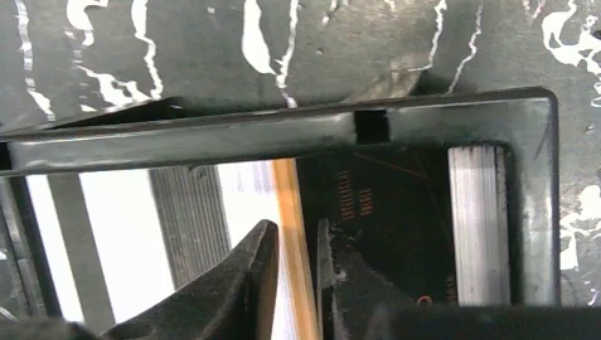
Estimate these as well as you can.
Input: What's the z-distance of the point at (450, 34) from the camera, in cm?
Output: 17.3 centimetres
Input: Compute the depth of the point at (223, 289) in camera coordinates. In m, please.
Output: 0.093 metres
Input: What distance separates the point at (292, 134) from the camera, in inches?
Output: 4.7 inches
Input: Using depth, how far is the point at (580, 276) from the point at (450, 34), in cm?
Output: 9.3 centimetres
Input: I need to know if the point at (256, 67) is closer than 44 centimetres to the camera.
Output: yes
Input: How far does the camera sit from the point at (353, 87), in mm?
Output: 185 millimetres
